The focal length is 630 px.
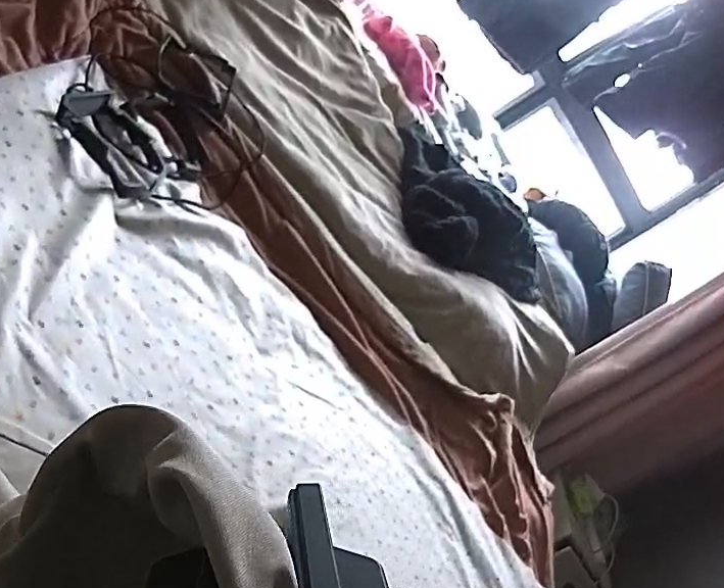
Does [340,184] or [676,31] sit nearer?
[340,184]

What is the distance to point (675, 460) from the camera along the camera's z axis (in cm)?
196.0

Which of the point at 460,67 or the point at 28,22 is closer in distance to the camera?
the point at 28,22

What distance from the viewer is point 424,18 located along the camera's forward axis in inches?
83.79

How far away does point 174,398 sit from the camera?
0.505 meters

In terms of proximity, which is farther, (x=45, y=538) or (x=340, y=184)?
(x=340, y=184)

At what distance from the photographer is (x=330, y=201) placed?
3.152ft

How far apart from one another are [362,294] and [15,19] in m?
0.609

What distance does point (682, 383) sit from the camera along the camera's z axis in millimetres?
1730

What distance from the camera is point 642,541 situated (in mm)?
1880

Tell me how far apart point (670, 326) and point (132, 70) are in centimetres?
159.4

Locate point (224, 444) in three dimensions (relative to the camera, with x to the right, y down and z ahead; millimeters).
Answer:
(-120, 132, 532)

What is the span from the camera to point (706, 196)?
255.1 cm

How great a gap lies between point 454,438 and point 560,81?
1831 mm

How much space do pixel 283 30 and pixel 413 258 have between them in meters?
0.507

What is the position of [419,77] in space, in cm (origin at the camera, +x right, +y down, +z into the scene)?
(17.2, -60.0, 167.6)

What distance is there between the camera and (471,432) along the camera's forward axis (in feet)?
3.524

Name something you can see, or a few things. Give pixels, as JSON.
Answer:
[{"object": "beige quilt", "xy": [357, 161]}]
